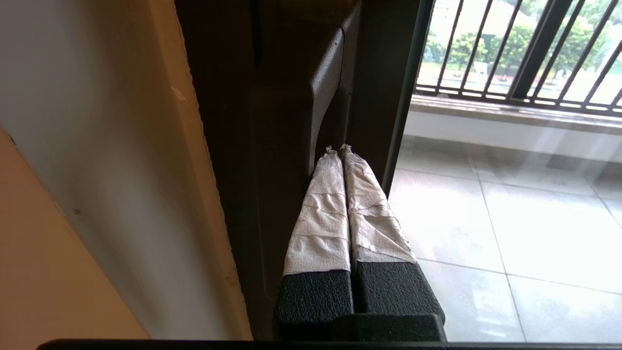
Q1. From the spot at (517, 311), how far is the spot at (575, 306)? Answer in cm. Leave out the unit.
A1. 26

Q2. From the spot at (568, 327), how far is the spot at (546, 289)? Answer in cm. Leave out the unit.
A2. 17

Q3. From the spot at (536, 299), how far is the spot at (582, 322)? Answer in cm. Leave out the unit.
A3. 18

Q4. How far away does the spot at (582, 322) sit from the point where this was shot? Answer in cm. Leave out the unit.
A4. 134

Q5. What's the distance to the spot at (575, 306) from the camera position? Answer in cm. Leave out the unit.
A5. 139

